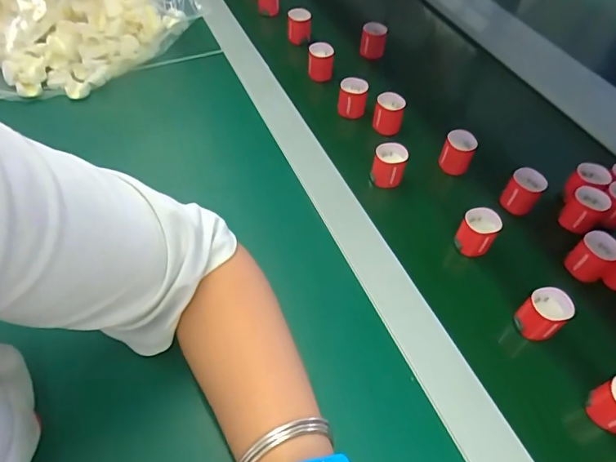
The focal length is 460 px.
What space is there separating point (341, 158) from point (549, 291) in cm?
33.0

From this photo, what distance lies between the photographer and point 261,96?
56.7 cm

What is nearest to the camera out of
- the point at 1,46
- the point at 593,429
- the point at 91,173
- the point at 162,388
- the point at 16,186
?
the point at 16,186

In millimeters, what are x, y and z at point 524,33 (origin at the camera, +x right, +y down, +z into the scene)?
(522, -477, 1099)

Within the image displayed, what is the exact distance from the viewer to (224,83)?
574 millimetres

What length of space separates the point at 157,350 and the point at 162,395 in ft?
0.10

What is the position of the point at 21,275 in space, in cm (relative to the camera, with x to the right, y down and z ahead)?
(-12.4, 1.9, 19.7)

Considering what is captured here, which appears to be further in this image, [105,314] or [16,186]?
[105,314]

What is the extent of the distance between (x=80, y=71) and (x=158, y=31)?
0.11 metres

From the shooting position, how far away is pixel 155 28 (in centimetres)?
57.6

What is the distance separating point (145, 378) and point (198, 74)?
40.3 centimetres

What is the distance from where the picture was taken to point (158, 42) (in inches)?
22.42

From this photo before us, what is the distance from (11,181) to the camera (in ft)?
0.63

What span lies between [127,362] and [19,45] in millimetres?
440

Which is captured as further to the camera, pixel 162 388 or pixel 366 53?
pixel 366 53

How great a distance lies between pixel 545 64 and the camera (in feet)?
3.73

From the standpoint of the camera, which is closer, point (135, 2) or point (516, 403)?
point (516, 403)

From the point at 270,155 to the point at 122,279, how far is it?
10.82 inches

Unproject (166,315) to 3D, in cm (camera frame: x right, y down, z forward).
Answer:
(-8.8, 5.2, 28.2)

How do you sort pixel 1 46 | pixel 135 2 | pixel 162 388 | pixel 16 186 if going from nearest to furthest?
pixel 16 186 → pixel 162 388 → pixel 1 46 → pixel 135 2

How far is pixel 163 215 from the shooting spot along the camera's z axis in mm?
268

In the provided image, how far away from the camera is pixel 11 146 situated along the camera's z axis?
0.20 metres

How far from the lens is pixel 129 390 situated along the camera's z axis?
31.1 cm
